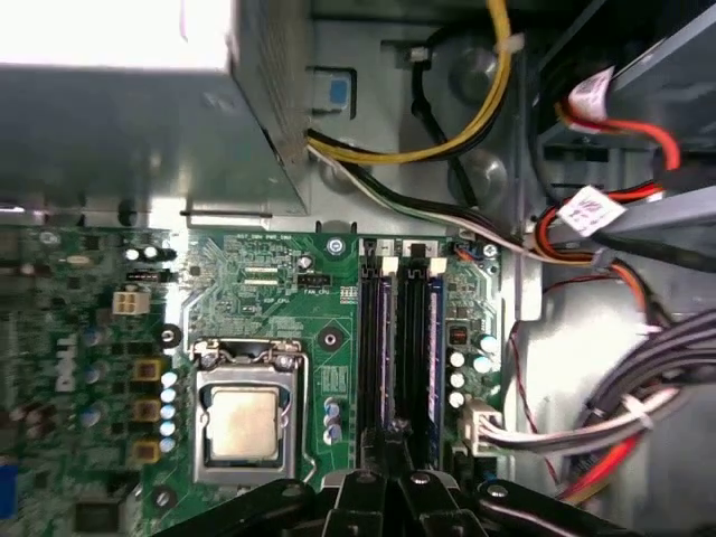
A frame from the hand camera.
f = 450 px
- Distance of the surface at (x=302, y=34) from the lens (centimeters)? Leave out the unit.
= 16.7
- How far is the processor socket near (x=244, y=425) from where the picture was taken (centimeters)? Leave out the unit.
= 19.9
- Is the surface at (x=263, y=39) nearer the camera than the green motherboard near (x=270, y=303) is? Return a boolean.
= True
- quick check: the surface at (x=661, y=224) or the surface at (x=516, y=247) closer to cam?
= surface at (x=661, y=224)
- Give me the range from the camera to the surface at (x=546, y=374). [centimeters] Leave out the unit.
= 22.4
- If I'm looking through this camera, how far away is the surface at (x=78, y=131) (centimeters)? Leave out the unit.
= 9.6
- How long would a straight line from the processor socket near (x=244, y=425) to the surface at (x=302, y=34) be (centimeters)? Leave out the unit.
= 16.5
